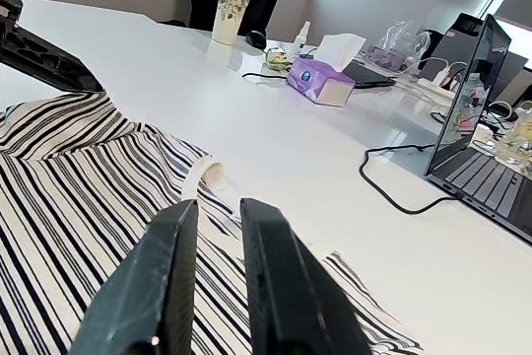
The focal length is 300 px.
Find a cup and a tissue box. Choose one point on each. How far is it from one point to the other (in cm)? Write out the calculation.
Cup: at (231, 8), depth ≈ 81.4 cm
Tissue box: at (328, 82), depth ≈ 65.7 cm
Difference in the image plane ≈ 33.1 cm
Depth difference = 81.4 − 65.7 = 15.7 cm
Total distance = √(difference in the image plane² + depth difference²) = √(33.1² + 15.7²) = 36.6 cm
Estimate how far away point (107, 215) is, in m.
0.24
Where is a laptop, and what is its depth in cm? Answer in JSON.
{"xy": [492, 172], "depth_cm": 61.4}
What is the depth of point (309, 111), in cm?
61.9
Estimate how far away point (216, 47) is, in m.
0.82
